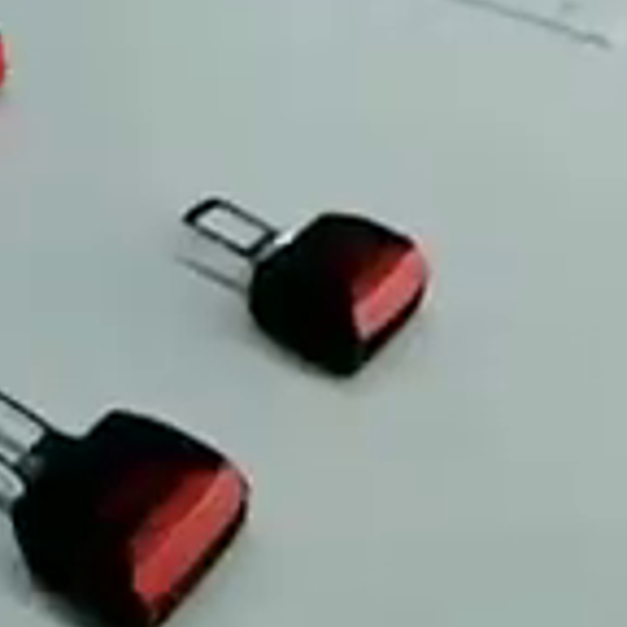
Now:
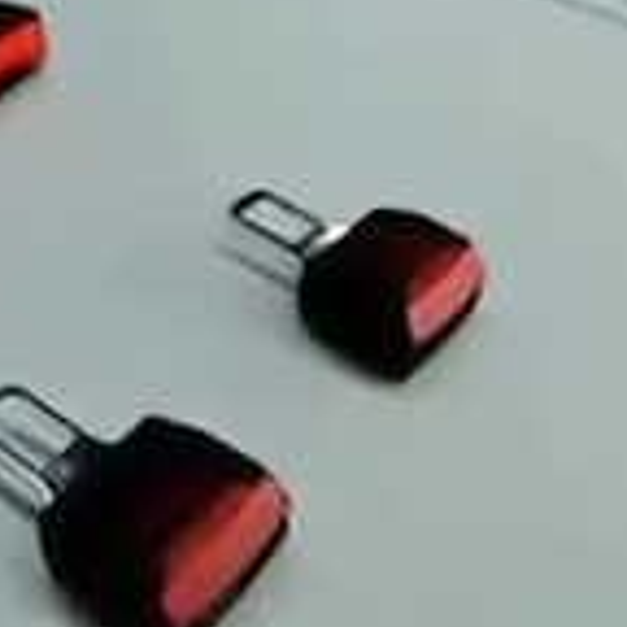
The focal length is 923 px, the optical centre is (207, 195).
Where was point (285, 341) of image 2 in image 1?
[237, 340]
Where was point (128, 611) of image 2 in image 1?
[100, 595]
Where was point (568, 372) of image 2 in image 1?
[513, 364]
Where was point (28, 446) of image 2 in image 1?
[0, 442]
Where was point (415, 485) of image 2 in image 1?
[369, 473]
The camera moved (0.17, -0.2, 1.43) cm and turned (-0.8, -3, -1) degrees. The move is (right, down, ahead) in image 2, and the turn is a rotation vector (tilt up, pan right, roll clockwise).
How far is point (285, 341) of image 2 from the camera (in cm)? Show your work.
Same point in image 1: (237, 340)
Lens distortion: small
With the camera's turn undone = (237, 340) rotated by (0.8, 3, 1) degrees = (283, 328)
Parallax in y = 328 - 341 = -13 px
Pixels from centre = 328 - 195 = 133 px
Depth = (focal length * move down - pixels from centre * move ahead) / parallax = (923 * (-0.2) - 133 * 1.43) / (-13) = (-184.6 - 190.19) / (-13) = -374.79 / (-13) = 28.8 cm
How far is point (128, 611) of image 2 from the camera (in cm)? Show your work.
Same point in image 1: (100, 595)
Lens distortion: too large to triangulate
Estimated depth: about 19.4 cm
